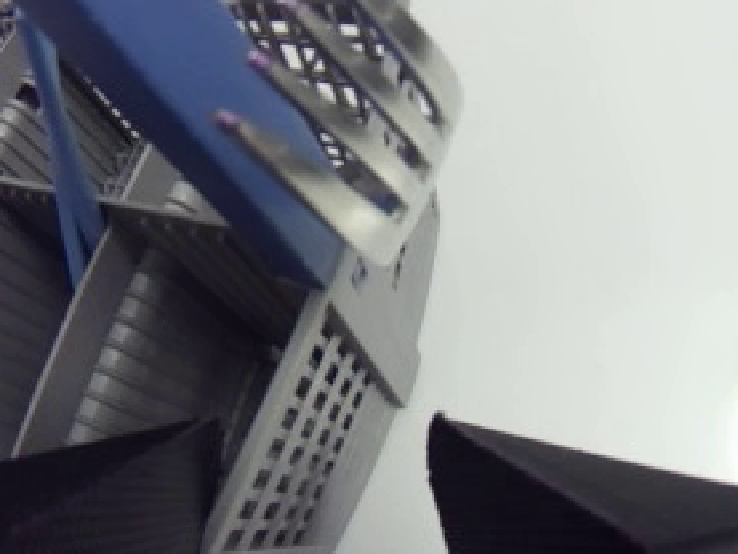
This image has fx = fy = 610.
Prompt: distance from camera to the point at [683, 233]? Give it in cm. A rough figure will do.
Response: around 22 cm

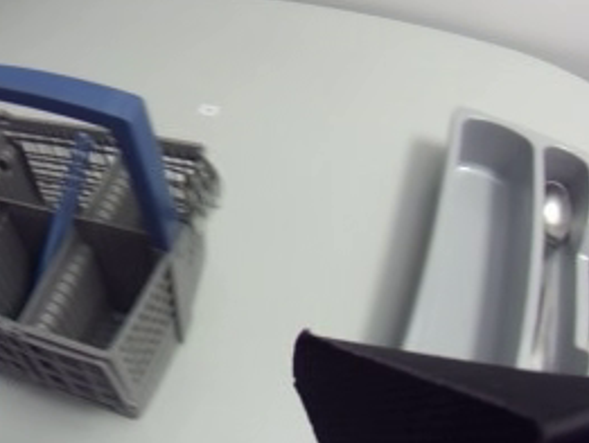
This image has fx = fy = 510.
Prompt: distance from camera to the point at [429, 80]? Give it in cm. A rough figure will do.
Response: around 58 cm

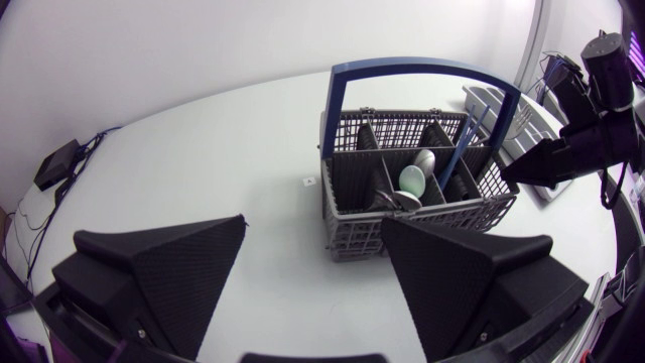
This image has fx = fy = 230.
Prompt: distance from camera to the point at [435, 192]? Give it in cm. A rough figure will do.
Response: around 21 cm

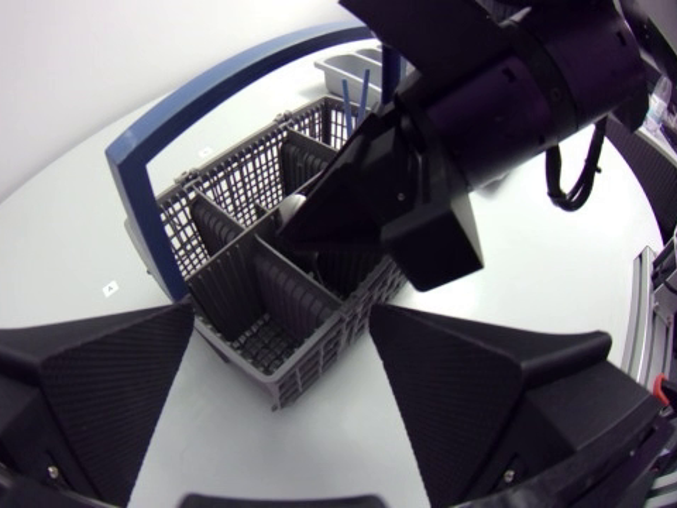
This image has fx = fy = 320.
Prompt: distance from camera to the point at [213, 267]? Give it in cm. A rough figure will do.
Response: around 17 cm

